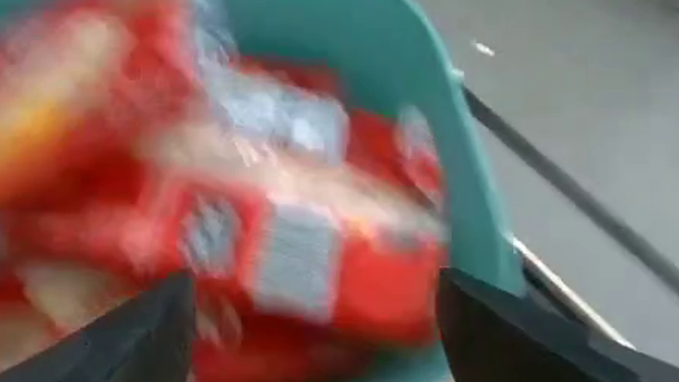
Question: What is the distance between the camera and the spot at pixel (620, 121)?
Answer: approximately 172 cm

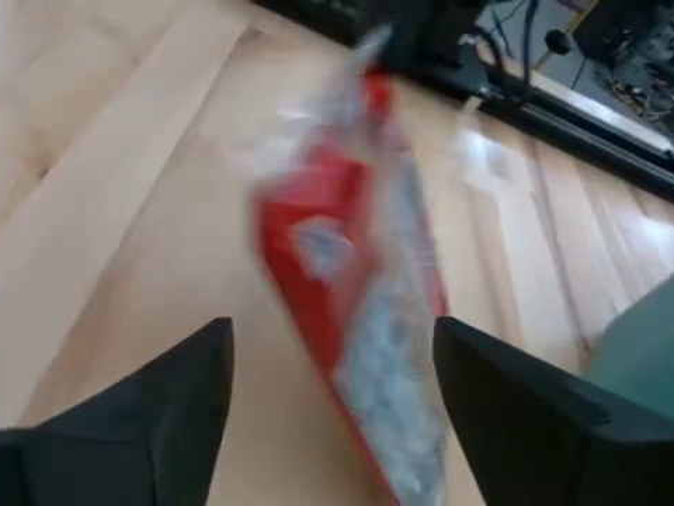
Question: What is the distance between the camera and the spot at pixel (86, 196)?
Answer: approximately 20 cm

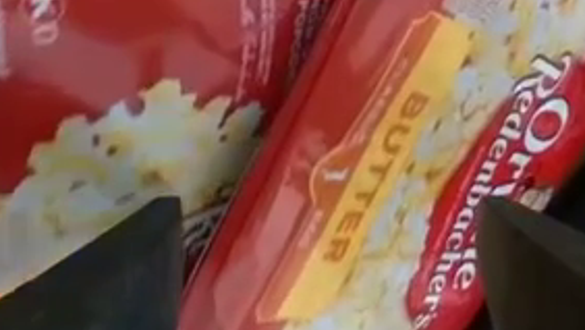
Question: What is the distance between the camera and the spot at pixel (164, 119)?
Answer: approximately 10 cm

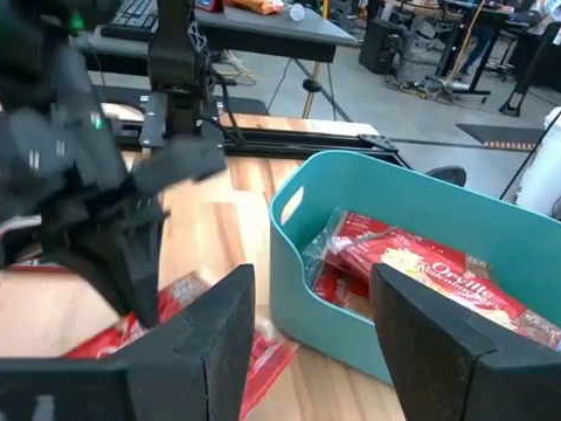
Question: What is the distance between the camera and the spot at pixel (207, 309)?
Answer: approximately 8 cm

